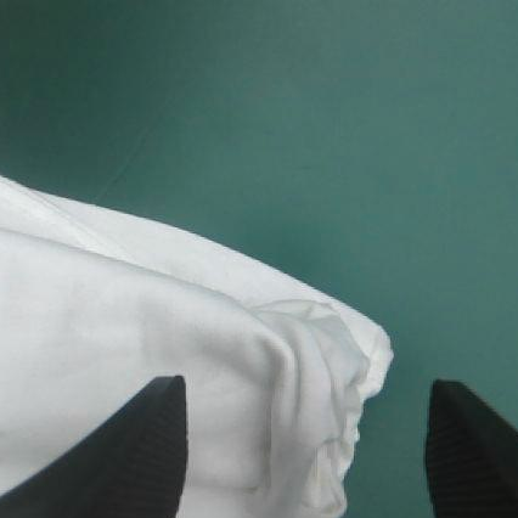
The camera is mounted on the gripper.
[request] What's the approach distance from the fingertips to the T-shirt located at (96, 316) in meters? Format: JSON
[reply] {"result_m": 0.05}
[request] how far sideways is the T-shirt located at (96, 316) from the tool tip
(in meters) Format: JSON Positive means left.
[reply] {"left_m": 0.06}
